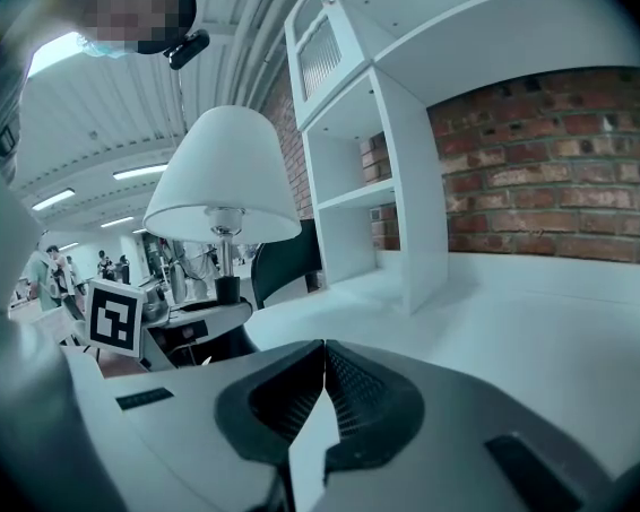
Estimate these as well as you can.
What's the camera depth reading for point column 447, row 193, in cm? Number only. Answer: 41.7
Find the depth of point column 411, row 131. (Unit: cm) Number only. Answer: 27.7
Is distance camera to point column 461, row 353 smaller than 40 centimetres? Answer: Yes
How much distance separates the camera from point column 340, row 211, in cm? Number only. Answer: 52.0
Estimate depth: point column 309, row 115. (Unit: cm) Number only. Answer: 39.2
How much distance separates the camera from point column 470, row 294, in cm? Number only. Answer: 29.9
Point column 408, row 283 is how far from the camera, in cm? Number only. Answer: 28.1
